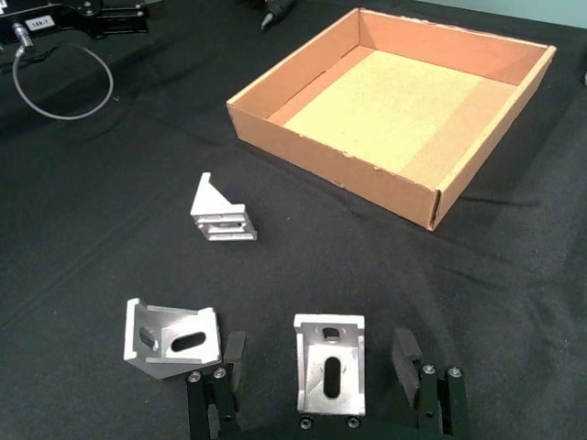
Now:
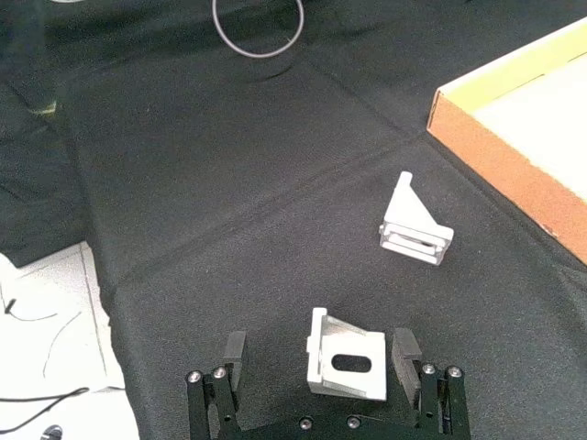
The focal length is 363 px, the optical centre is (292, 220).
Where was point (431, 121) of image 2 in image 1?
[237, 129]
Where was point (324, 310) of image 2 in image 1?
[136, 300]
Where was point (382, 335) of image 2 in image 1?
[210, 309]
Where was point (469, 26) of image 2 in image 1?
[266, 50]
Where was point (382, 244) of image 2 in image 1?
[209, 237]
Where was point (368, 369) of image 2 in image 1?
[203, 341]
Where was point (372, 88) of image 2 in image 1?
[192, 118]
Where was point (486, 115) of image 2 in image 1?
[284, 113]
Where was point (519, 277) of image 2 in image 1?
[322, 226]
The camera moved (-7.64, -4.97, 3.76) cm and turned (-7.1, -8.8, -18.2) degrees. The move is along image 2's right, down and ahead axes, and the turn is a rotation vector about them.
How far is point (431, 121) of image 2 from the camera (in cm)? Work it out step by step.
Match in image 1: (237, 129)
Lens distortion: small
Corrected for the turn = (237, 129) rotated by (7.1, 8.8, 18.2) degrees = (331, 76)
Parallax in x = 331 - 431 = -100 px
Pixels from centre = 331 - 292 = 39 px
Depth = (focal length * move right - pixels from centre * move ahead) / parallax = (363 * (-7.64) - 39 * 3.76) / (-100) = (-2773.32 - 146.64) / (-100) = -2919.96 / (-100) = 29.2 cm
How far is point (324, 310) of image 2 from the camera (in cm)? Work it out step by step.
Match in image 1: (136, 300)
Lens distortion: small
Corrected for the turn = (136, 300) rotated by (7.1, 8.8, 18.2) degrees = (190, 211)
Parallax in x = 190 - 324 = -134 px
Pixels from centre = 190 - 292 = -102 px
Depth = (focal length * move right - pixels from centre * move ahead) / parallax = (363 * (-7.64) - (-102) * 3.76) / (-134) = (-2773.32 - (-383.52)) / (-134) = -2389.8 / (-134) = 17.8 cm
